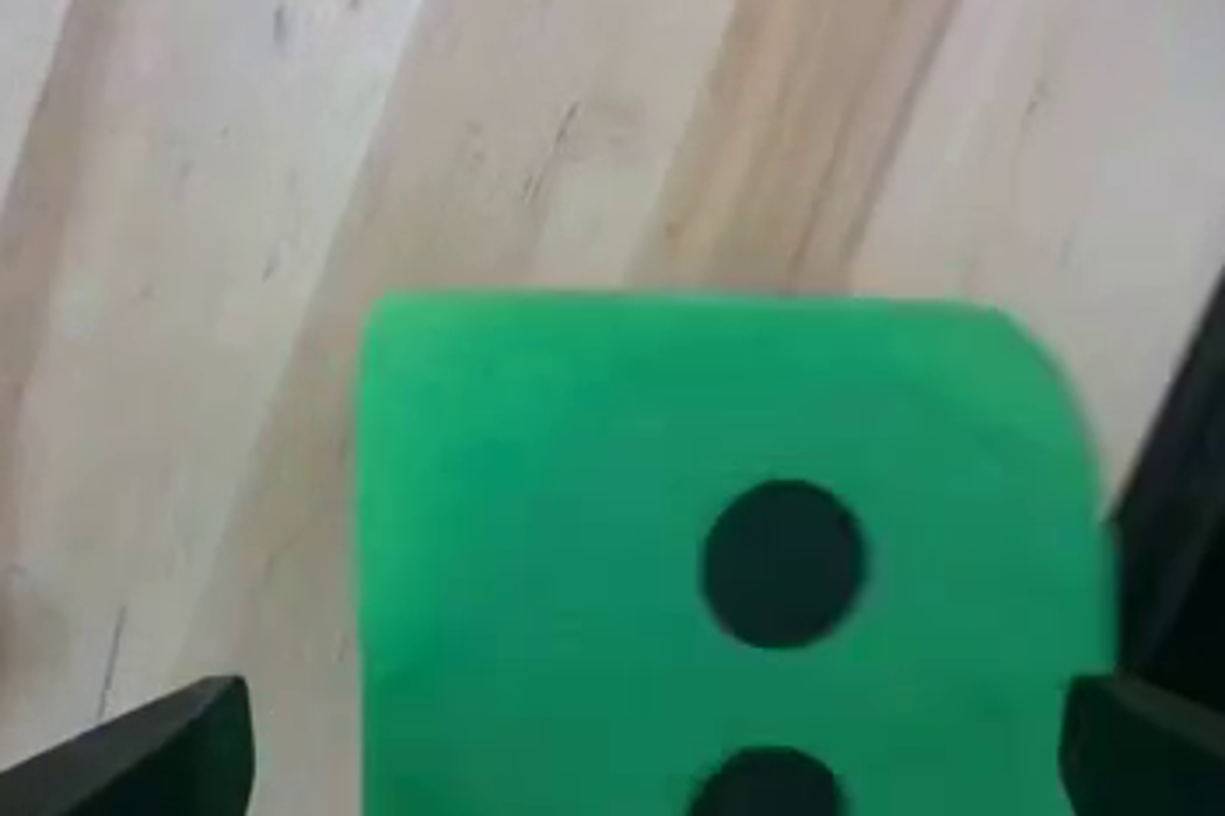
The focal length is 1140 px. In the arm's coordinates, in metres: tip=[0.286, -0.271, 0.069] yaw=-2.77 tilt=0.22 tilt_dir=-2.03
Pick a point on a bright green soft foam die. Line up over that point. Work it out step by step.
Bright green soft foam die: at (736, 590)
Going straight down, the gripper lands at: (667, 716)
Gap right in the picture ~ 0.007 m
Gap up in the picture ~ 0.011 m
Picture right, in the arm's axes = (cos(yaw), sin(yaw)) = (cos(-2.77), sin(-2.77)) = (-0.932, -0.363)
Picture up, in the arm's axes = (-sin(yaw), cos(yaw)) = (0.363, -0.932)
Move = gap right * picture right + gap up * picture up = 0.007 * (-0.932, -0.363) + 0.011 * (0.363, -0.932) = (-0.003, -0.013) m
New position = tip + move = (0.286, -0.271) + (-0.003, -0.013) = (0.283, -0.284) m
Distance to move = sqrt((-0.003)**2 + (-0.013)**2) = 0.013 m
Lined up already (within 0.02 m)? 0.013 < 0.02, so yes
